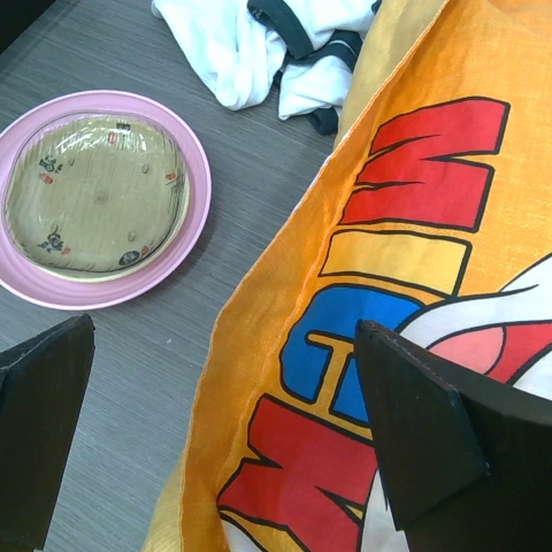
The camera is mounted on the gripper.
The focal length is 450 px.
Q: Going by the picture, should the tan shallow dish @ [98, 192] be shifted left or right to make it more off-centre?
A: left
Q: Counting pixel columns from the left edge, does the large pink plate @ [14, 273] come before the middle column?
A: yes
